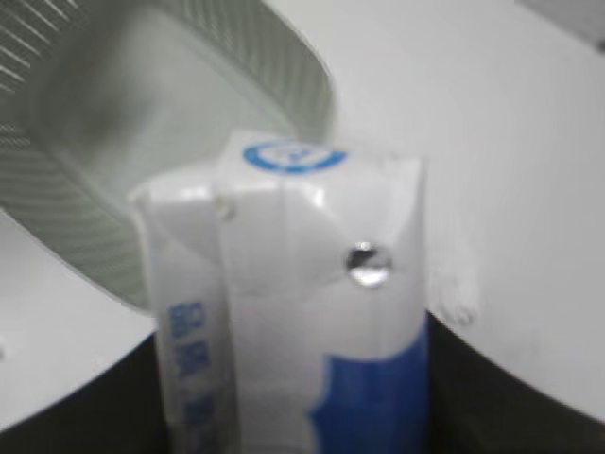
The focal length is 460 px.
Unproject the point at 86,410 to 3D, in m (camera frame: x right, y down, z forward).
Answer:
(-0.030, 0.028, 0.064)

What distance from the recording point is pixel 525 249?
13.39 inches

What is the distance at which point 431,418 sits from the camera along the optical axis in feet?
0.23

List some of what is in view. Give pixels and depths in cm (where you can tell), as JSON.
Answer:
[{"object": "basket", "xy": [142, 141], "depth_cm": 36.2}, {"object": "milk carton", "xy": [292, 322]}]

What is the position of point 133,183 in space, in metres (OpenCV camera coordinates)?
(-0.132, -0.020, 0.360)

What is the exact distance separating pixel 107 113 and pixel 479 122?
11.29 inches

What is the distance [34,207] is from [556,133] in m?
0.39

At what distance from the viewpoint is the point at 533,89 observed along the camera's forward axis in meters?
0.35

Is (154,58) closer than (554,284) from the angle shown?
No

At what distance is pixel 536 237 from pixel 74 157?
0.35 m

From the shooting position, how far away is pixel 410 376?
8.1cm

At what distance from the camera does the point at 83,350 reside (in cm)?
35.2

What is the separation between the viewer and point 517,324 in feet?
1.10

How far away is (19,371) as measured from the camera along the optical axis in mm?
354

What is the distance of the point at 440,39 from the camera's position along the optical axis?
359 mm

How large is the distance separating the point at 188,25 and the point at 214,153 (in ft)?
0.33
